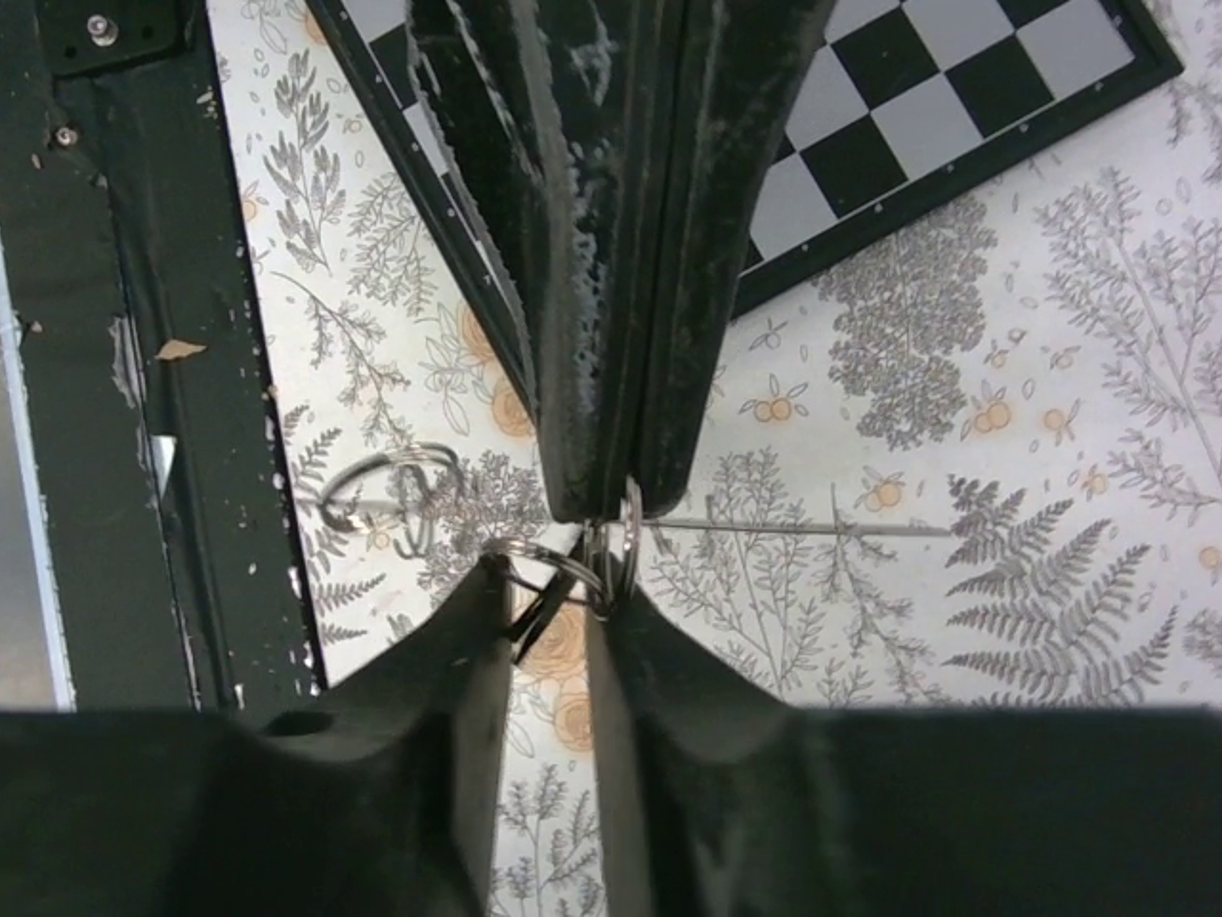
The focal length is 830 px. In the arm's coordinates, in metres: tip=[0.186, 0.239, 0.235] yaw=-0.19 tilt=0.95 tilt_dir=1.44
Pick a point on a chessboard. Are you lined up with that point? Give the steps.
Chessboard: at (951, 85)
Spot straight below the gripper: (598, 545)
Gap right in the picture ~ 0.156 m
Gap up in the picture ~ 0.198 m
Picture right, in the arm's axes = (cos(yaw), sin(yaw)) = (cos(-0.19), sin(-0.19)) = (0.982, -0.189)
Picture up, in the arm's axes = (-sin(yaw), cos(yaw)) = (0.189, 0.982)
Move = gap right * picture right + gap up * picture up = 0.156 * (0.982, -0.189) + 0.198 * (0.189, 0.982) = (0.191, 0.165) m
Target = tip + move = (0.186, 0.239) + (0.191, 0.165) = (0.377, 0.404) m
Length of the move = sqrt(0.191**2 + 0.165**2) = 0.252 m
Lined up (within 0.02 m)? 0.252 >= 0.02, so no
